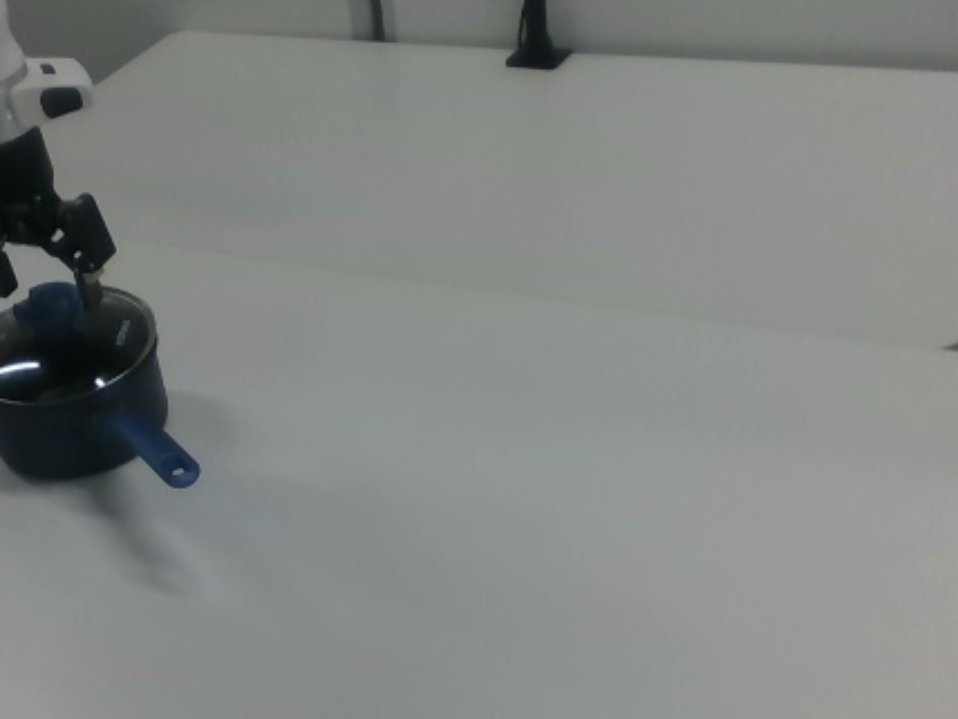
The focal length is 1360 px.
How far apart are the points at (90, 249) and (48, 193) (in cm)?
5.7
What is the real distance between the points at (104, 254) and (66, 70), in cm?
15.3
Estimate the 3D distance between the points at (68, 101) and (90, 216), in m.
0.097
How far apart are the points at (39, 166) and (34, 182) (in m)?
0.013
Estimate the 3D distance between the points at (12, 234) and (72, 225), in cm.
7.1
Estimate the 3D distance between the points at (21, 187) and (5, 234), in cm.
7.2
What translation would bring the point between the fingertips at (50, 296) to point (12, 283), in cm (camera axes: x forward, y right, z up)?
1.8, -3.8, 1.3
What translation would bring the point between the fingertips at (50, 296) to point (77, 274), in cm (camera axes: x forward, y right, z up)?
-4.9, 3.3, 1.7
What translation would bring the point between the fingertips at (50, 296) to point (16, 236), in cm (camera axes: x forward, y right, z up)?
-4.7, -1.8, 5.0
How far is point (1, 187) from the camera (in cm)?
108.9
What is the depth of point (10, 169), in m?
1.084
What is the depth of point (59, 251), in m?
1.132
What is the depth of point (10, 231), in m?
1.149
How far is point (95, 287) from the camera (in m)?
1.158
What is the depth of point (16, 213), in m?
1.131
